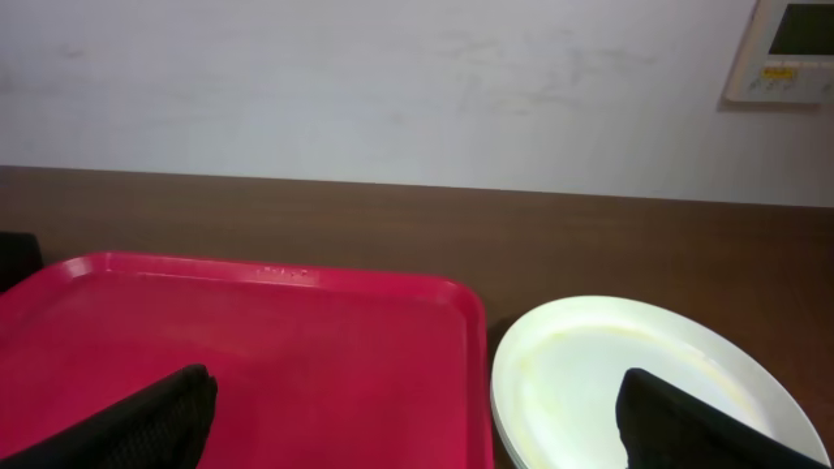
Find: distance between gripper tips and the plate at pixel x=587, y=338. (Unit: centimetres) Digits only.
27.4

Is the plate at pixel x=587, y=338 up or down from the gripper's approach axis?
down

